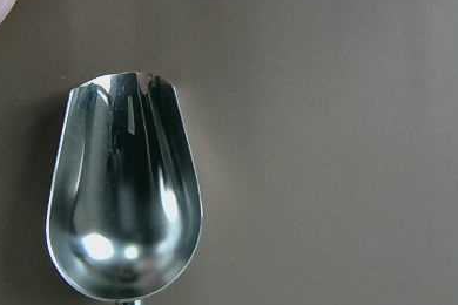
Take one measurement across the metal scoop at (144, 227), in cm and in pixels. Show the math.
True size ≈ 9.8 cm
Opposite edges: (47, 213), (198, 235)
Size in the image = √((198 − 47)² + (235 − 213)²) = 153 px
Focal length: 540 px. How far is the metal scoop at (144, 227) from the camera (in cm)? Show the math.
Depth = focal length × true size ÷ size in the image = 540 × 9.8 ÷ 153 = 34.6 cm
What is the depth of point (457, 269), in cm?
38.9
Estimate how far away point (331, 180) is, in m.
0.387
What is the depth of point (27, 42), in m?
0.382
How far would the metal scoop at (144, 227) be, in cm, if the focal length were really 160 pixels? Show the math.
Depth = focal length × true size ÷ size in the image = 160 × 9.8 ÷ 153 = 10.2 cm
